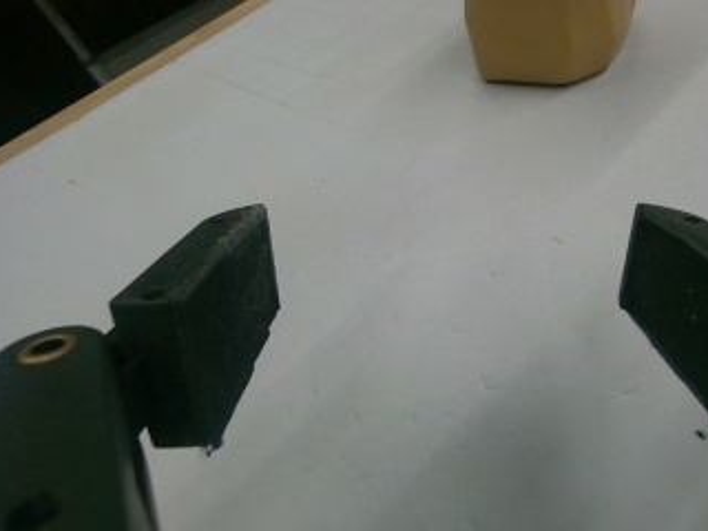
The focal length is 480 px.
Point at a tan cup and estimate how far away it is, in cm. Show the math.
Position in the image: (543, 40)
Edge pixels: (472, 42), (622, 42)
Apparent span = 622 − 472 = 150 px
Physical span ≈ 6.6 cm
Distance from the camera = focal length × physical span ÷ apparent span = 480 × 6.6 ÷ 150 = 21.1 cm
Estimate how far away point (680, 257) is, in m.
0.09
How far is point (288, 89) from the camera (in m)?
0.28
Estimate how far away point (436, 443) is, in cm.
13.0
